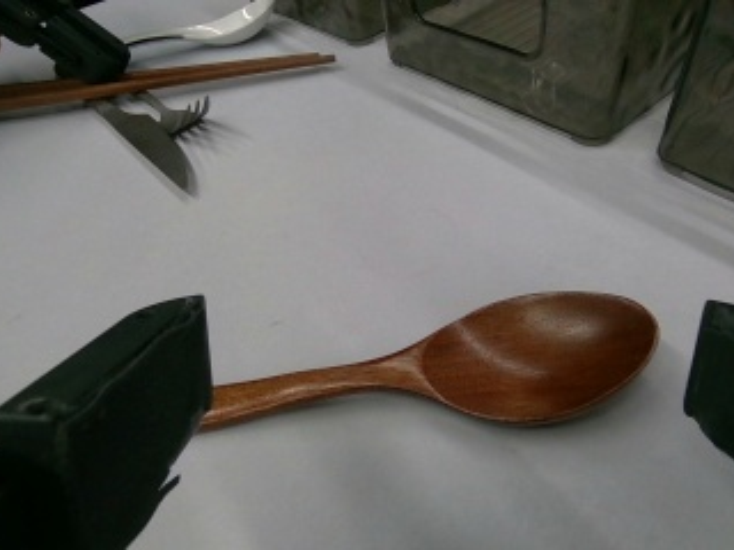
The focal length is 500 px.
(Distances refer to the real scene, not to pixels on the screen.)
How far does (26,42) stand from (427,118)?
0.796ft

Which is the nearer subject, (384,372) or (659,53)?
(384,372)

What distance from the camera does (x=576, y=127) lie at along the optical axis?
0.213m

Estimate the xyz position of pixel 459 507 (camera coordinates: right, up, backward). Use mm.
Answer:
(24, -61, -128)

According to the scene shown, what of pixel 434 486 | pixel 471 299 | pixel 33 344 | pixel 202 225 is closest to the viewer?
pixel 434 486

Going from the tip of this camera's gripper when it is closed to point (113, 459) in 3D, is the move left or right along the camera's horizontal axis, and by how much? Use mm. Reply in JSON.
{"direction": "left", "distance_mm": 46}

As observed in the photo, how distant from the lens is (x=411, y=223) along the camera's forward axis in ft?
0.663

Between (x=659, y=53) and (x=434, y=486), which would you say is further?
(x=659, y=53)

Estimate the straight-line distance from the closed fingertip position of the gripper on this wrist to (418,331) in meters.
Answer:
0.057

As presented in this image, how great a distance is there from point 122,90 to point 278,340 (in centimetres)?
23.2

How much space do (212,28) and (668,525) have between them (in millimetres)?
381

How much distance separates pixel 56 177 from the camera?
27.9 centimetres

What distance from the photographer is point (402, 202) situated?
0.212 m

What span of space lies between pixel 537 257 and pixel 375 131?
11.5 centimetres

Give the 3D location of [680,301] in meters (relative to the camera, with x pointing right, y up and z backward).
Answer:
(0.101, -0.009, -0.154)

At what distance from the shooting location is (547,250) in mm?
179

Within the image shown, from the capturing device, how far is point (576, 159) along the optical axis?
20.8 centimetres

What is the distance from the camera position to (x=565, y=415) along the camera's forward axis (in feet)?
0.427

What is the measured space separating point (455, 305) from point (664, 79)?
0.148 m

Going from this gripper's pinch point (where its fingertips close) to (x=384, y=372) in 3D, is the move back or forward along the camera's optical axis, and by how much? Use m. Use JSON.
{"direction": "forward", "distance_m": 0.038}

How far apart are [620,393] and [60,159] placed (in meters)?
0.306

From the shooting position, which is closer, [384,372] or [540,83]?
[384,372]

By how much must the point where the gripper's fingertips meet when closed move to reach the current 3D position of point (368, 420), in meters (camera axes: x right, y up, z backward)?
(-0.015, -0.035, -0.038)

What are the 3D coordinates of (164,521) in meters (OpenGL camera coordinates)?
(-0.057, -0.069, -0.142)

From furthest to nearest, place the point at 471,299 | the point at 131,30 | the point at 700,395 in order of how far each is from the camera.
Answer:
the point at 131,30, the point at 471,299, the point at 700,395

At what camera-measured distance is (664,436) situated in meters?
0.129

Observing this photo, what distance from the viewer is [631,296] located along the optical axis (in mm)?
159
